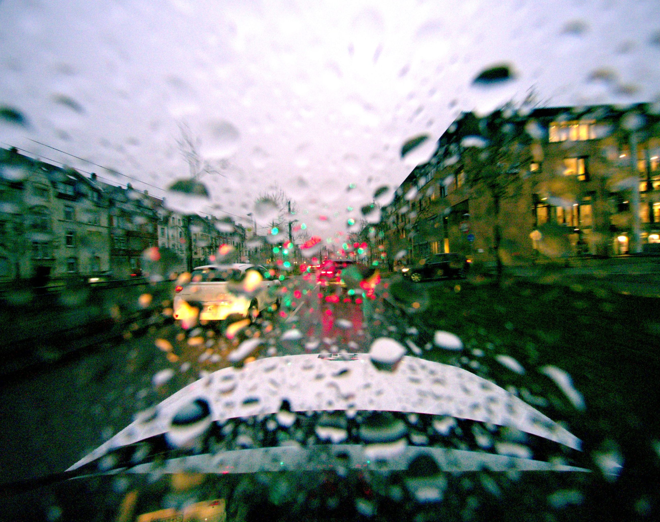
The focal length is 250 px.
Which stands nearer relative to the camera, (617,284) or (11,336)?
(11,336)

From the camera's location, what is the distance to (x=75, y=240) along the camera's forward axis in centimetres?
3542

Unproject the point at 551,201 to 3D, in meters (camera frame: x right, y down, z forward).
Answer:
(22.99, -6.04, 26.20)

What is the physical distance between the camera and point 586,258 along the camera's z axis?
22499mm

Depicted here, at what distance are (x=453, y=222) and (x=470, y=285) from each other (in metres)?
3.02

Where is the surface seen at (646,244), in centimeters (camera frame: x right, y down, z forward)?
(3047, -150, 2417)

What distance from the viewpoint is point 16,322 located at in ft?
12.5

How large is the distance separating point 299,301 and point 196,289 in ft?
15.2

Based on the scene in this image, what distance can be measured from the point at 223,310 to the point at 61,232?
45.5 m

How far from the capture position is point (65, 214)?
1347 inches

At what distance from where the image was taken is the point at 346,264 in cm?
982

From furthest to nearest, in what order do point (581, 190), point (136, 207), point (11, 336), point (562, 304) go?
point (136, 207), point (581, 190), point (562, 304), point (11, 336)

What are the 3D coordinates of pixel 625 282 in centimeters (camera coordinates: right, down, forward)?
(1005, 78, 853)

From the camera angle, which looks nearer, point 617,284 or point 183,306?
point 183,306

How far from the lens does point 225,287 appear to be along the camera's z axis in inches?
197

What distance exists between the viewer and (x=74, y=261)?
3534 cm

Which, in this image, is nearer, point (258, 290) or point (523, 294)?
point (258, 290)

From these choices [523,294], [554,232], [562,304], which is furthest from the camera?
[554,232]

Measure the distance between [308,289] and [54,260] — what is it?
42.3m

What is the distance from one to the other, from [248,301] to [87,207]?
48250mm

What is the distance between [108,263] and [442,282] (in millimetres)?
50773

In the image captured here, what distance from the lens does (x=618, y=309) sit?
203 inches

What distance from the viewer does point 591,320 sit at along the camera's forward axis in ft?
15.3
